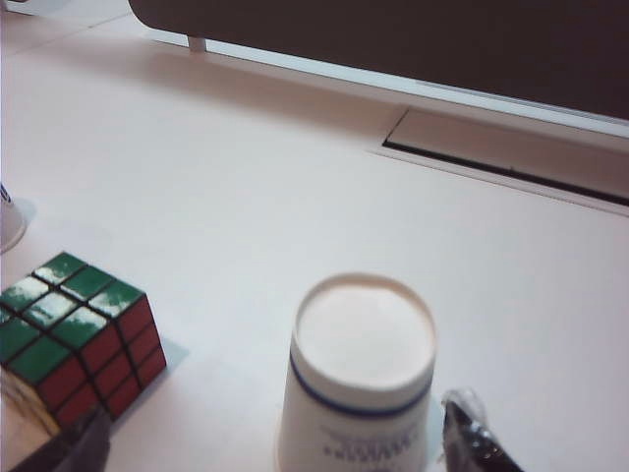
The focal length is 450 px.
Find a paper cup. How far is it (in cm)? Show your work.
Position in the image: (364, 344)
Opposite edges: (288, 369), (430, 384)
Apparent size = √((430 − 288)² + (384 − 369)²) = 143 px
Actual size ≈ 5.0 cm
Distance = focal length × actual size ÷ apparent size = 450 × 5.0 ÷ 143 = 15.7 cm
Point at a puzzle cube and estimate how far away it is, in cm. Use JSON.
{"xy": [82, 346], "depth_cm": 18.6}
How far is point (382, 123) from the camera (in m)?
0.48
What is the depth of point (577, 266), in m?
0.32
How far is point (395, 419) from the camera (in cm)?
15.4
